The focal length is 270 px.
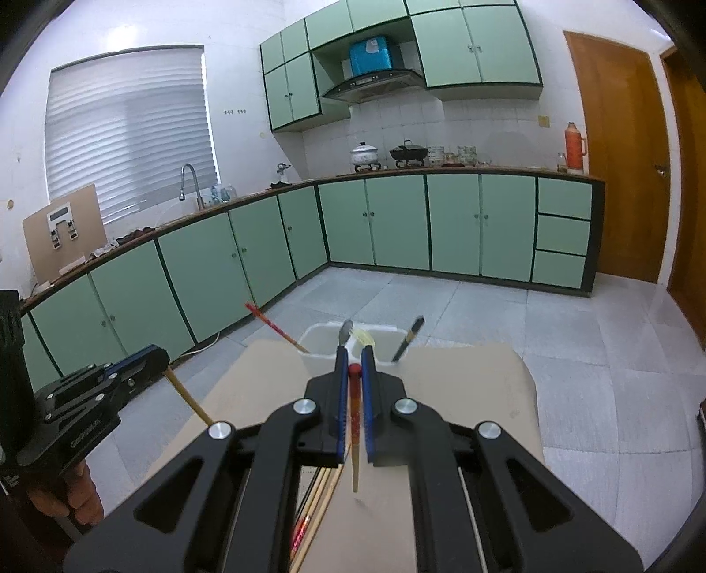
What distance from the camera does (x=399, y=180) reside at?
1725 mm

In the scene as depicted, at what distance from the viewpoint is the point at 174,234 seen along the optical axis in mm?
1227

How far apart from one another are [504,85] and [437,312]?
1521 millimetres

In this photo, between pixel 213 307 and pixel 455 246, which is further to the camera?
pixel 455 246

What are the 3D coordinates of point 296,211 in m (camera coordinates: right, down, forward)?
(-0.440, -0.594, 1.997)

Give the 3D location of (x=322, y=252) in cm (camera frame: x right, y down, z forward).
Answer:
(-27.3, -31.2, 231.9)

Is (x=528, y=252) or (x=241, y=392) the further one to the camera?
(x=528, y=252)

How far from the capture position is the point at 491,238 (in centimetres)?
155.6

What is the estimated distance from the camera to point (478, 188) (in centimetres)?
145.6

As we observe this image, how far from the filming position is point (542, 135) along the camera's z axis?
4.635 feet

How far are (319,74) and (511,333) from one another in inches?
94.28

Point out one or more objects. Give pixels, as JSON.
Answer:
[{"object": "red-topped chopstick", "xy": [354, 423]}]

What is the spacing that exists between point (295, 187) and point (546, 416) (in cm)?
210.3

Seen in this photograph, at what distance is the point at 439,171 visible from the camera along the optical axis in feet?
5.074

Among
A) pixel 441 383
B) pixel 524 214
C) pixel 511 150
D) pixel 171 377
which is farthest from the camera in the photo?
pixel 511 150

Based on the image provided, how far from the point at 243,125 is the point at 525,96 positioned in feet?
7.616

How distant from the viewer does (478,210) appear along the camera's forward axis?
1.524 meters

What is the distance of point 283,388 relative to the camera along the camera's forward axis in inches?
17.83
